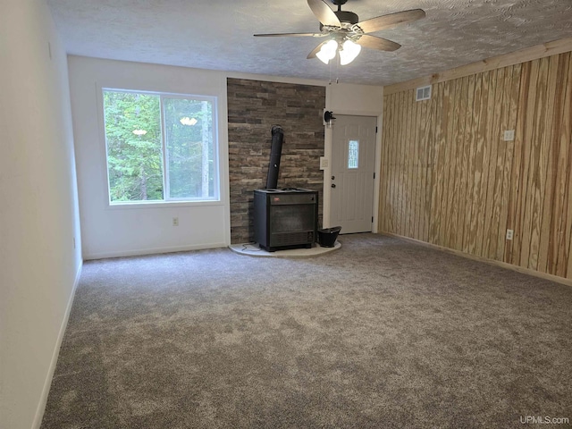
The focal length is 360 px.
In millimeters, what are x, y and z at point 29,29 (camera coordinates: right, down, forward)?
(-1534, -1106, 2166)

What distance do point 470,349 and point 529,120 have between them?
2.84 meters

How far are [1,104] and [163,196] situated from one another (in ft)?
11.3

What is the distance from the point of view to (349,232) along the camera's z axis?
20.1 ft

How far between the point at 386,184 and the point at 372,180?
0.90 ft

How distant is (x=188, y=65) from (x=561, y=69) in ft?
13.6

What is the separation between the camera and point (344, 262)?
4402 mm

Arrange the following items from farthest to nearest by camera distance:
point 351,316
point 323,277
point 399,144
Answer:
point 399,144 → point 323,277 → point 351,316

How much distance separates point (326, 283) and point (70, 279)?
7.65 feet

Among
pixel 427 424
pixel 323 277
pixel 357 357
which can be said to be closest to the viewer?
pixel 427 424

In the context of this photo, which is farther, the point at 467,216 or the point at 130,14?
the point at 467,216

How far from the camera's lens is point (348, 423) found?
1706mm

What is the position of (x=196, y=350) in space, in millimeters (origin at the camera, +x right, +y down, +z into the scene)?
(-580, 881, 2336)

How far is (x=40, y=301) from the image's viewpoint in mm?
1932

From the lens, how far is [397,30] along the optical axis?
329 cm

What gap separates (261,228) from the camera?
489 cm

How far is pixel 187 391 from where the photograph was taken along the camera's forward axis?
1.93 meters

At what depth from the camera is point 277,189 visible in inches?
209

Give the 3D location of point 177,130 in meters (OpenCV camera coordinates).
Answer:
(-1.45, -1.12, 4.84)

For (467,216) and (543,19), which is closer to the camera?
(543,19)

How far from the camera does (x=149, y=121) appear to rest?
468 cm

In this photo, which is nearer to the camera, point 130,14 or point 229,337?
point 229,337

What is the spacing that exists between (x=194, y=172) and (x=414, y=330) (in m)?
3.52
